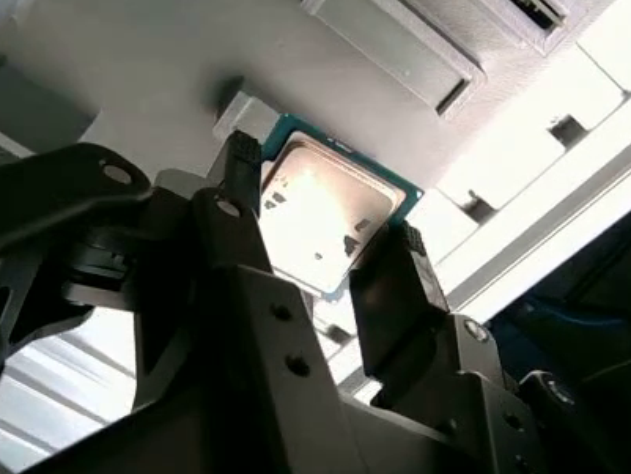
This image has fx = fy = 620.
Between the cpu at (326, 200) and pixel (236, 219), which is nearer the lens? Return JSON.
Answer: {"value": "pixel (236, 219)"}
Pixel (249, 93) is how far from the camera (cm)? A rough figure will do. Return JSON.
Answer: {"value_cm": 20}
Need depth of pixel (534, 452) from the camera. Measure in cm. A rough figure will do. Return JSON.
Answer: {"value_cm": 9}
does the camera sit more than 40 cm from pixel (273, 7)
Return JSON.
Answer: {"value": false}
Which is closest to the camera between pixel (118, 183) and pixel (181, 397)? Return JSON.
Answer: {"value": "pixel (181, 397)"}
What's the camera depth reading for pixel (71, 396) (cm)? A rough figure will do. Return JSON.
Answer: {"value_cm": 29}
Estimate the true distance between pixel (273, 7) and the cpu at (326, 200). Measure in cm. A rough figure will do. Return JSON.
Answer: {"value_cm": 8}
